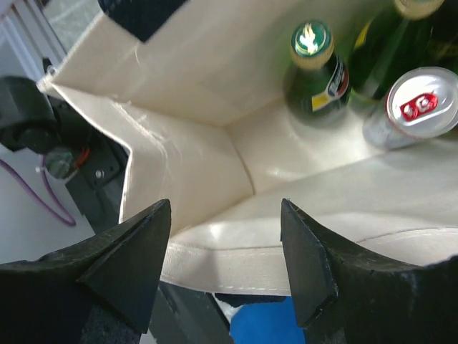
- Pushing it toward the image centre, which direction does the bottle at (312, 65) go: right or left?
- Left
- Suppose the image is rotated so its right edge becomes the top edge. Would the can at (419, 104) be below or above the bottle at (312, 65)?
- Above
